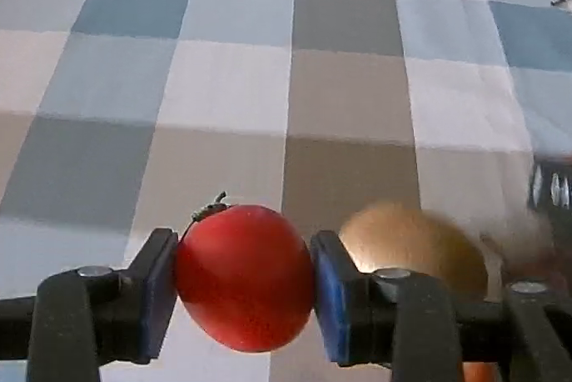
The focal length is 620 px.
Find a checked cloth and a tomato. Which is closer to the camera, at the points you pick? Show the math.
Checked cloth: pixel (160, 22), depth: about 36.6 cm
Tomato: pixel (244, 290), depth: about 13.1 cm
Depths: 13.1 < 36.6
Answer: tomato
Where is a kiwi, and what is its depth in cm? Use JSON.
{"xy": [420, 252], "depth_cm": 21.1}
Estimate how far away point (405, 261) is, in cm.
20.9
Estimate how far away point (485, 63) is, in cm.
34.9
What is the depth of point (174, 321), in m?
0.24
